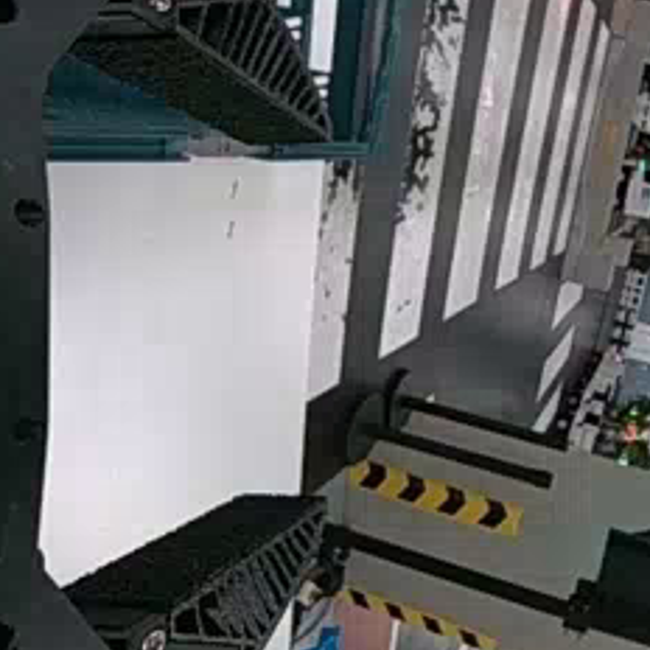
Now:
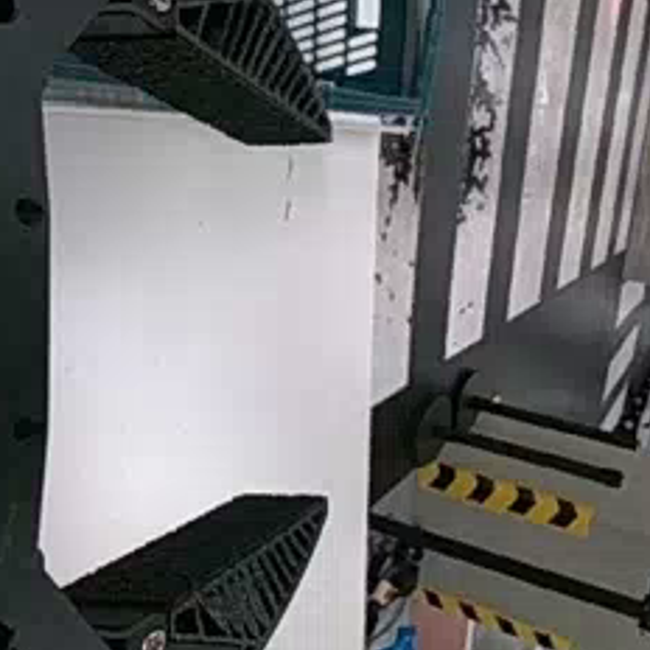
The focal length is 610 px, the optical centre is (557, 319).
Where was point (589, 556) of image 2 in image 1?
[516, 556]
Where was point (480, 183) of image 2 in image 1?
[421, 183]
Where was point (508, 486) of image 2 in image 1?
[438, 485]
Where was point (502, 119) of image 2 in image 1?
[446, 119]
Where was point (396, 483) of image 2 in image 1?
[327, 481]
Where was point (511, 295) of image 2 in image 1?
[449, 294]
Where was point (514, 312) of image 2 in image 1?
[451, 311]
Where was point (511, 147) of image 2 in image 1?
[454, 149]
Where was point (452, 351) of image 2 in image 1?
[387, 349]
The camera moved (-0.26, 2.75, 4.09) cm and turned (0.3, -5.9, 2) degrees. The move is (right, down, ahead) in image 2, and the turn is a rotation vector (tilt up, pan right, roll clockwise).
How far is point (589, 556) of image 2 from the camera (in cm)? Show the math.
Match in image 1: (516, 556)
Lens distortion: small
Without the rotation = (516, 556) rotated by (-0.3, 5.9, -2) degrees = (587, 560)
Shift in y = 560 − 556 = 4 px, too small to triangulate
Depth by eye ≈ 255.1 cm
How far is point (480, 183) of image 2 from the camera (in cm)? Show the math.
Match in image 1: (421, 183)
Lens distortion: small
Without the rotation = (421, 183) rotated by (-0.3, 5.9, -2) degrees = (481, 192)
Shift in y = 192 − 183 = 9 px, too small to triangulate
Depth by eye ≈ 270.9 cm
